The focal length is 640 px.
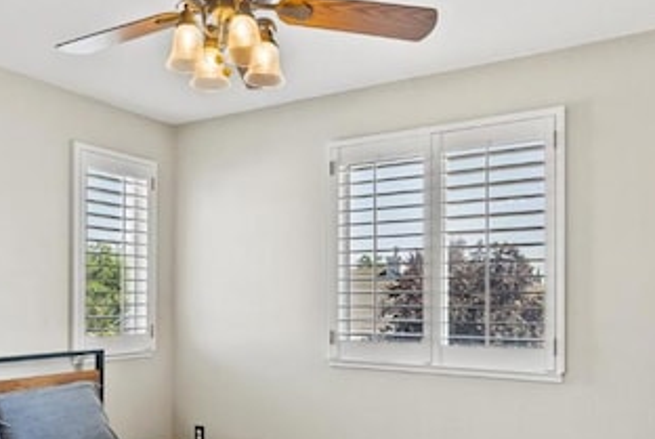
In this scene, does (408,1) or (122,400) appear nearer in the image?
(408,1)

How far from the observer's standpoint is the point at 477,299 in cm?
333

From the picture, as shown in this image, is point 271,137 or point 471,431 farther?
point 271,137

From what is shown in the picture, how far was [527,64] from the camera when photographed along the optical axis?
11.1 feet

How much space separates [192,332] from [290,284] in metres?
0.87

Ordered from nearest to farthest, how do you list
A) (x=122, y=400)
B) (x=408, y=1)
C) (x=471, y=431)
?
1. (x=408, y=1)
2. (x=471, y=431)
3. (x=122, y=400)

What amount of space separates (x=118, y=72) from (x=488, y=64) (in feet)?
6.39

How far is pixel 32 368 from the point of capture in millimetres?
3397

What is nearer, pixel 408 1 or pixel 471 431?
pixel 408 1

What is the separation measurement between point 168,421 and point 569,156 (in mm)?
3006

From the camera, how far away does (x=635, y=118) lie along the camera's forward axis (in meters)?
3.12

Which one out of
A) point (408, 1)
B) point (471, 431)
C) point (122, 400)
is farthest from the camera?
point (122, 400)

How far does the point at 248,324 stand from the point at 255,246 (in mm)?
504

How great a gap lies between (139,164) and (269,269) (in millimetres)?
1114

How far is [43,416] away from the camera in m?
2.94

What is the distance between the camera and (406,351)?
3.51 meters

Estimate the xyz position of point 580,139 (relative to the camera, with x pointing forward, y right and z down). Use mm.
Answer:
(3221, 1191, -361)

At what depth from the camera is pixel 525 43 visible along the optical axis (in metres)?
3.23

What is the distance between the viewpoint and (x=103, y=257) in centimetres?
389

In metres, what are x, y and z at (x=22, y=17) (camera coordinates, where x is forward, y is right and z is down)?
(2.82, -1.34, -0.87)

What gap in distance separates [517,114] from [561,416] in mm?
1504

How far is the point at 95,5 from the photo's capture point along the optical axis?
2702 millimetres

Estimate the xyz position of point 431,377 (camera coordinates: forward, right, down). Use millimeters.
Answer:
(3429, 552, 858)
